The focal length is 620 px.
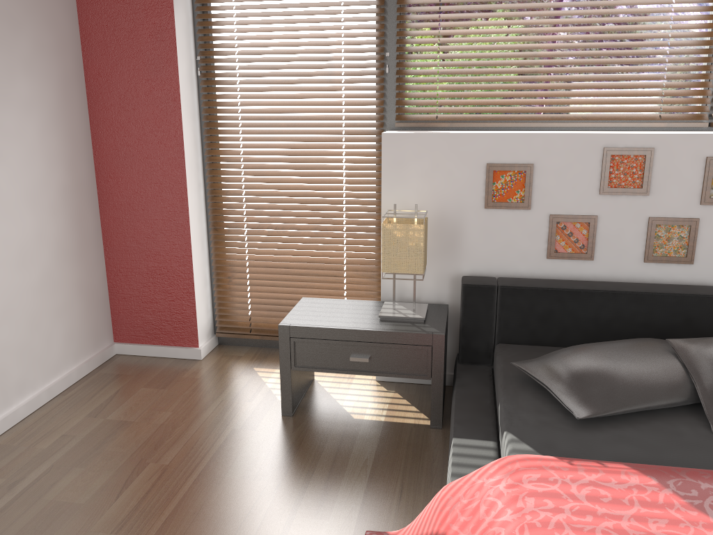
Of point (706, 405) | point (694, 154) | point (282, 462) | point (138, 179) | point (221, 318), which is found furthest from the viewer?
point (221, 318)

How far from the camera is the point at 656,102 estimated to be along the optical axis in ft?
9.15

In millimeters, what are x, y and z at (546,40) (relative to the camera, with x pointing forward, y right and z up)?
(2803, 861, 1032)

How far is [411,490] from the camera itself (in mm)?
2186

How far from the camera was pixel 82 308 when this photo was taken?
3.12 metres

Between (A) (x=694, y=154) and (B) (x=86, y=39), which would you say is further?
(B) (x=86, y=39)

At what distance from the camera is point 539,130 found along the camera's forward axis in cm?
292

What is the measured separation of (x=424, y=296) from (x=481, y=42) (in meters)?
1.21

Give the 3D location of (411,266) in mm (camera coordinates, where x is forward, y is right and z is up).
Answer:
(2592, 229, 4)

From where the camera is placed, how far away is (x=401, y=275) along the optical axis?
2920mm

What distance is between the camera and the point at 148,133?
3.07m

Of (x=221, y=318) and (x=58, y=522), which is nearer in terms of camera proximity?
(x=58, y=522)

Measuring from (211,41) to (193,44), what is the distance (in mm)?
90

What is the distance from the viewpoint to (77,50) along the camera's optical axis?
9.83ft

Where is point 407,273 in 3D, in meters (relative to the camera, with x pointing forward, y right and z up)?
(2.60, 0.22, -0.02)

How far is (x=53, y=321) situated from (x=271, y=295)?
107cm

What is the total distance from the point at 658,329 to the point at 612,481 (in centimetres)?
115

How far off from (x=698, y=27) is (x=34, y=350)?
326 cm

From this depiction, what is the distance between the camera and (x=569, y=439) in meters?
1.92

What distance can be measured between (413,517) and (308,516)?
0.35 meters

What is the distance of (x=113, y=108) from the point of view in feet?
10.1

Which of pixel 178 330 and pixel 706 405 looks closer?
pixel 706 405

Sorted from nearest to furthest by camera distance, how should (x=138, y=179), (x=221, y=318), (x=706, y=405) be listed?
(x=706, y=405), (x=138, y=179), (x=221, y=318)
